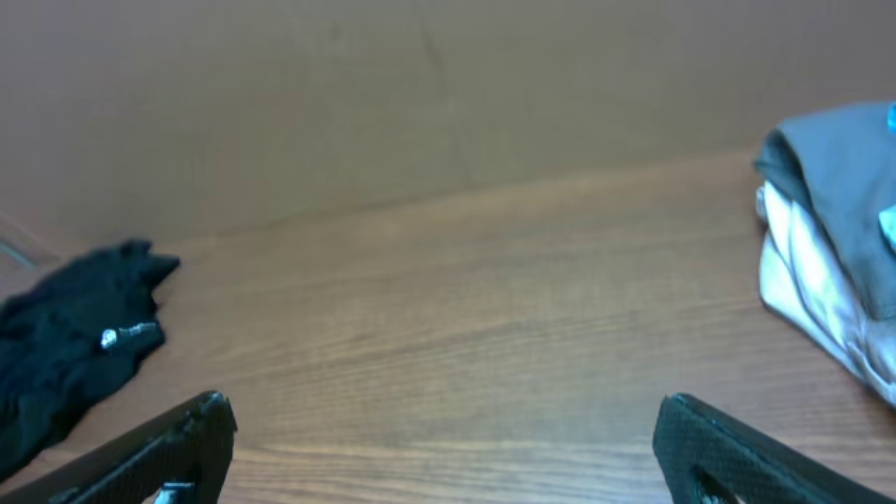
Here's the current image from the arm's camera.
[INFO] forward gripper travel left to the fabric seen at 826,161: 26.9cm
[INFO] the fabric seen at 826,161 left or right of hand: right
